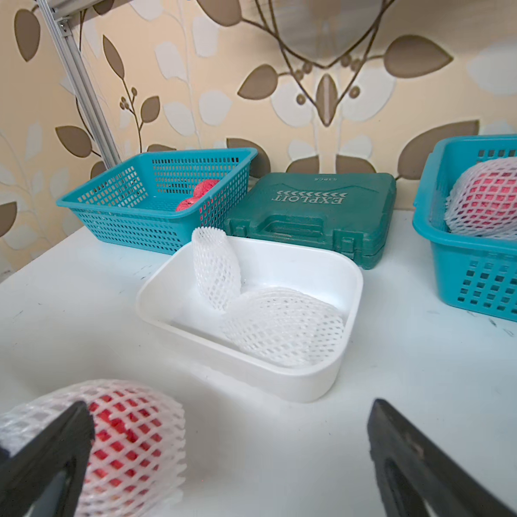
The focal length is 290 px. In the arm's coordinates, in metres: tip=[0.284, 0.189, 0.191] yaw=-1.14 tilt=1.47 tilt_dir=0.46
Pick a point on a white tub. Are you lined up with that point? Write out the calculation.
White tub: at (296, 385)
Where the gripper would land if it went straight down: below the picture
Gap right in the picture: about 0.031 m
Gap up in the picture: about 0.108 m
Picture right, in the arm's axes = (cos(yaw), sin(yaw)) = (cos(-1.14), sin(-1.14)) = (0.418, -0.909)
Picture up, in the arm's axes = (-sin(yaw), cos(yaw)) = (0.909, 0.418)
Move = gap right * picture right + gap up * picture up = 0.031 * (0.418, -0.909) + 0.108 * (0.909, 0.418) = (0.111, 0.017) m
New position = tip + move = (0.284, 0.189) + (0.111, 0.017) = (0.395, 0.206) m
Length of the move = sqrt(0.111^2 + 0.017^2) = 0.112 m
Lined up (within 0.02 m)? 0.112 >= 0.02, so no
